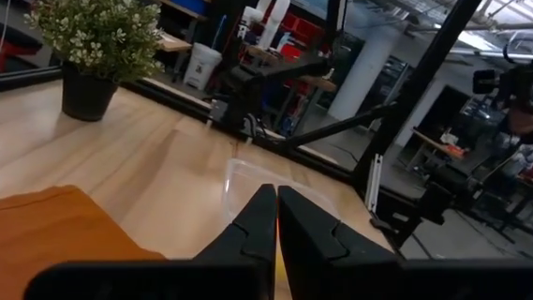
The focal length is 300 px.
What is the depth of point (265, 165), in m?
0.677
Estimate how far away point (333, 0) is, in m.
0.767
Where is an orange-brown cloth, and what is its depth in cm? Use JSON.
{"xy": [33, 232], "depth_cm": 27.0}
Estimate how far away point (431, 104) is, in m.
4.571
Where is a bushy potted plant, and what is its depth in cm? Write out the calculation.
Position in the image: (98, 35)
Opposite edges: (61, 58), (156, 20)
Apparent span = √((156 − 61)² + (58 − 20)²) = 102 px
Actual span ≈ 14.9 cm
Depth = focal length × actual span / apparent span = 300 × 14.9 / 102 = 43.8 cm
